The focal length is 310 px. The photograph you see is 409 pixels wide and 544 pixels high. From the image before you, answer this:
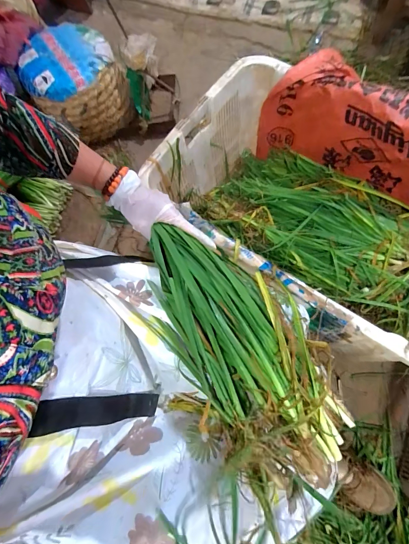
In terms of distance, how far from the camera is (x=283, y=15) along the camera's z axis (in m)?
1.418

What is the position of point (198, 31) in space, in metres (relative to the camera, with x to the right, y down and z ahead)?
(-0.025, -1.097, 1.416)

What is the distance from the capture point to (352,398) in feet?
2.631

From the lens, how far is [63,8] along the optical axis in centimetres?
153.0

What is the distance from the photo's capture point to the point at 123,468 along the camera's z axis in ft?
1.260

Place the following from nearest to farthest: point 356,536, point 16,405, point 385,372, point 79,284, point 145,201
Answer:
point 16,405 → point 79,284 → point 145,201 → point 356,536 → point 385,372

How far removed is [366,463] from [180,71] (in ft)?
5.271

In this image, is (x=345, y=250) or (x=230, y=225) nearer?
(x=345, y=250)

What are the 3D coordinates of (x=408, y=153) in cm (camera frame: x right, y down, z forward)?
(46.6, -27.0, 70.4)

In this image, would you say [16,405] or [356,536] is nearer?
[16,405]

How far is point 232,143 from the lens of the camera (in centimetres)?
93.4

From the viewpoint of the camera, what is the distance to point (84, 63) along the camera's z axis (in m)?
0.980

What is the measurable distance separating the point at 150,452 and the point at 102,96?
1.067m

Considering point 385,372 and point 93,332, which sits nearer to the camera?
point 93,332

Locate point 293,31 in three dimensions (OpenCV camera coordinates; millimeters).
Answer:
(397, -1071, 1384)

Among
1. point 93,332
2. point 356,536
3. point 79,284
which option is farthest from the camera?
point 356,536

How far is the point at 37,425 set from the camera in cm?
27.5

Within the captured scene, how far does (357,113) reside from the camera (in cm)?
71.0

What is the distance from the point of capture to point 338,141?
2.602 feet

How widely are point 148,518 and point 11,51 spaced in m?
1.242

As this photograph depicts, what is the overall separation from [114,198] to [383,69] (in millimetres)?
1372

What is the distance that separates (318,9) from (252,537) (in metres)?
1.961

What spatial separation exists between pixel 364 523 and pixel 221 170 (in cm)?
96.9
